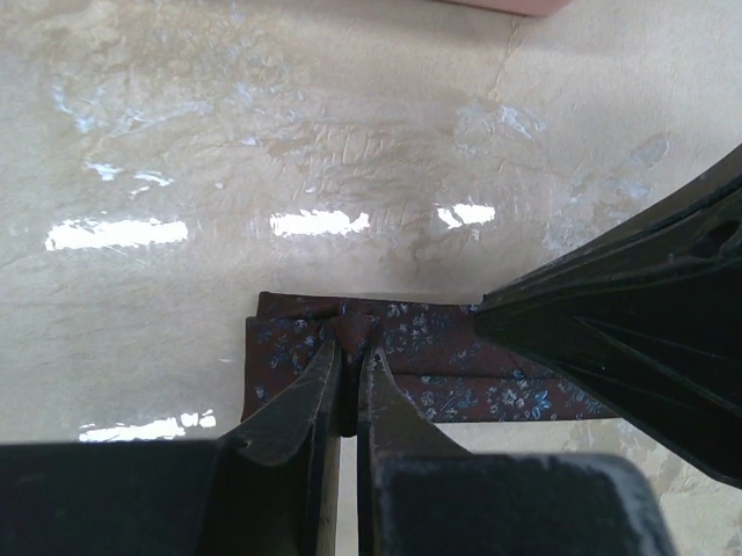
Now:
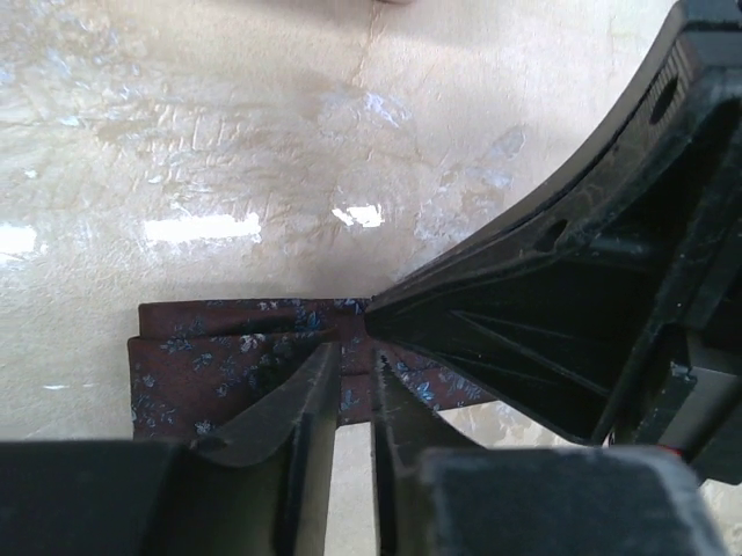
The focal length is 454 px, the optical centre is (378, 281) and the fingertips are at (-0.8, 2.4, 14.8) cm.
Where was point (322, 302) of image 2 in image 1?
[449, 307]
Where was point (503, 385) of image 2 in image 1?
[629, 403]
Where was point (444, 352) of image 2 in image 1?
[562, 361]
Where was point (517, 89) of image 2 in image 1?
[663, 94]
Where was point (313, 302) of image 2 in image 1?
[440, 307]
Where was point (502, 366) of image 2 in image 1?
[630, 382]
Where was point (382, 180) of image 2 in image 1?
[512, 190]
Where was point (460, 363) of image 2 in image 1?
[580, 374]
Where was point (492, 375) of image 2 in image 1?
[616, 391]
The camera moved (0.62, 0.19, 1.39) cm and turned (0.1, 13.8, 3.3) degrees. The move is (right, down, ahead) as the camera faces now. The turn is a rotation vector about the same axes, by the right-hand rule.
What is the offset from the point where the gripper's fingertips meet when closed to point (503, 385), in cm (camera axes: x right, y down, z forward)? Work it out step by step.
In image 1: (629, 403)
Lens distortion: small
Without the rotation = (629, 403) rotated by (-0.1, -13.8, -3.3) degrees = (507, 382)
Disparity in x = 507 − 503 = 4 px, too small to triangulate
Depth by eye ≈ 13.8 cm
Right of the camera = (x − centre x) × depth / focal length = (503 − 378) × 13.8 / 454 = 3.8 cm
Down from the camera = (y − centre y) × depth / focal length = (385 − 281) × 13.8 / 454 = 3.2 cm
Offset = (right, down, depth) − fingertips = (3.8, 3.2, 13.8) − (-0.8, 2.4, 14.8) = (4.6, 0.8, -1.0) cm
Would the fingertips close on that exact spot? maybe
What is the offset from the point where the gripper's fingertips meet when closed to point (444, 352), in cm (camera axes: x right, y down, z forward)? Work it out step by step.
In image 1: (562, 361)
Lens distortion: too large to triangulate
Depth by eye ≈ 14.7 cm
Right of the camera = (x − centre x) × depth / focal length = (444 − 378) × 14.7 / 454 = 2.1 cm
Down from the camera = (y − centre y) × depth / focal length = (352 − 281) × 14.7 / 454 = 2.3 cm
Offset = (right, down, depth) − fingertips = (2.1, 2.3, 14.7) − (-0.8, 2.4, 14.8) = (2.9, -0.1, -0.1) cm
Would the fingertips close on that exact spot? maybe
